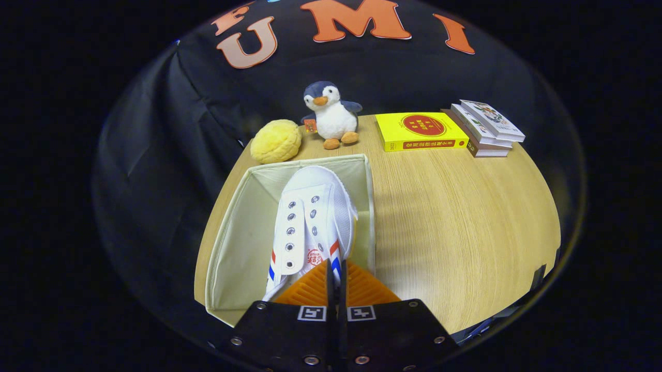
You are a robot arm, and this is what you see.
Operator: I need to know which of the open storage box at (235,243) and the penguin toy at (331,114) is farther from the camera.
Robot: the penguin toy
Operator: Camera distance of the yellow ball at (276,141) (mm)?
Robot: 423 mm
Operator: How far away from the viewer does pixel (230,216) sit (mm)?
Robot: 198 mm
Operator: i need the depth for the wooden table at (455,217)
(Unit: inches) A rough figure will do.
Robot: 11 in
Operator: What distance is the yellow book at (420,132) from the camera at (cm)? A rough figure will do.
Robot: 41 cm
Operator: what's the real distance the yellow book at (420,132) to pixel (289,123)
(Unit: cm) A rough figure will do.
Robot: 39 cm
